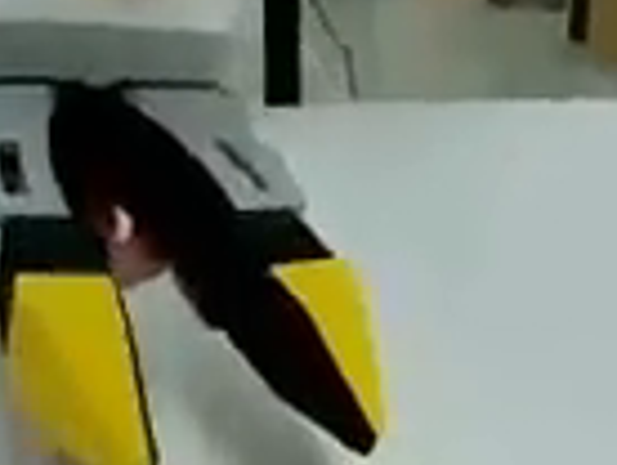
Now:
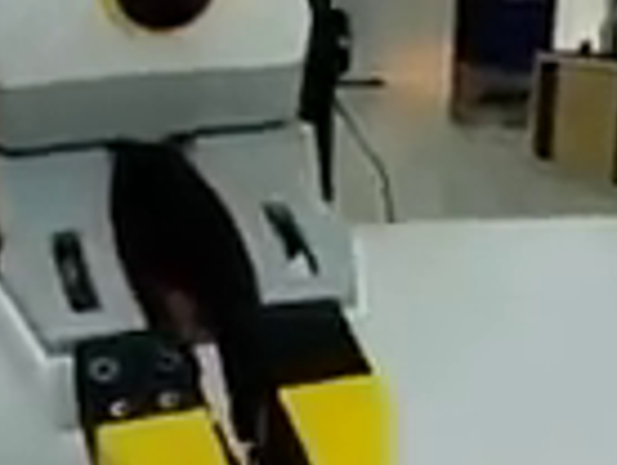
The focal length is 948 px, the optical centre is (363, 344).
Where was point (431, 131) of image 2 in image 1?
[467, 12]
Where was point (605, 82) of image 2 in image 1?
out of view
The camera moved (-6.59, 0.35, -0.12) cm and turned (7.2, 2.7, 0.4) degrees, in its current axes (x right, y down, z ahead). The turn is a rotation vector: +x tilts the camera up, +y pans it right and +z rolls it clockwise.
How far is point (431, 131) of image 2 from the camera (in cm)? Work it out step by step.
Same point in image 1: (467, 12)
Lens distortion: too large to triangulate
Depth ~ 549.4 cm
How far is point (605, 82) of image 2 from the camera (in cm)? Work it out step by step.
Same point in image 1: out of view, so can't triangulate
Depth ~ 480.8 cm
